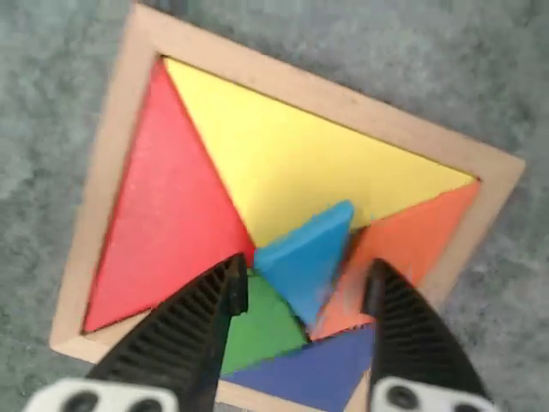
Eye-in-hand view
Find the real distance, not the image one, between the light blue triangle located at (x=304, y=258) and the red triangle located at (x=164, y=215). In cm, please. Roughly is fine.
about 5 centimetres
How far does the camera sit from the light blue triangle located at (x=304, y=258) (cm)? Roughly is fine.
about 12 centimetres
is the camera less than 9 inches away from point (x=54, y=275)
yes
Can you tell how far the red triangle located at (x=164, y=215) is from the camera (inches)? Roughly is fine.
about 5 inches
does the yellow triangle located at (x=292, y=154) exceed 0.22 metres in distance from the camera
no
